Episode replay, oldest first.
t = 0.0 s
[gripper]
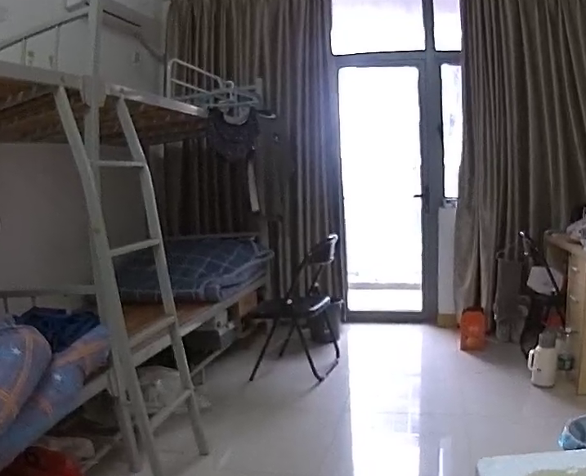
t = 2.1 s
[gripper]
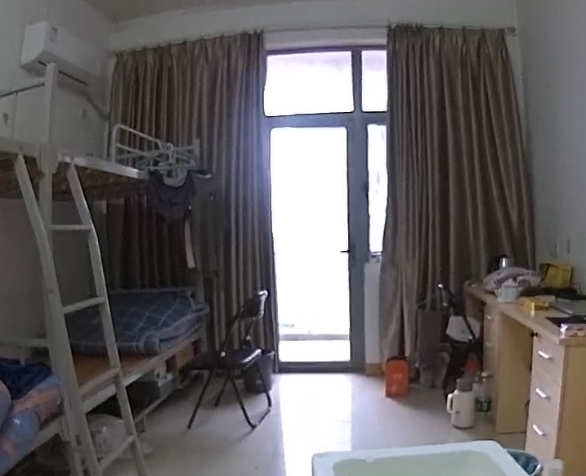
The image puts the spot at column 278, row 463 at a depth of 2.27 meters.
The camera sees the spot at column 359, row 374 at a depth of 3.76 meters.
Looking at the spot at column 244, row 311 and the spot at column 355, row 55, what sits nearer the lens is the spot at column 244, row 311.
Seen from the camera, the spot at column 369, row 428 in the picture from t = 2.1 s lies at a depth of 2.68 meters.
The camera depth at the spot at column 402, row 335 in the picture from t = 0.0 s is 3.35 meters.
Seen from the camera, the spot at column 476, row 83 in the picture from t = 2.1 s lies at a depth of 3.61 meters.
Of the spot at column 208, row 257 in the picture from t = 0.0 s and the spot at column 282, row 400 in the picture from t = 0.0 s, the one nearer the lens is the spot at column 282, row 400 in the picture from t = 0.0 s.
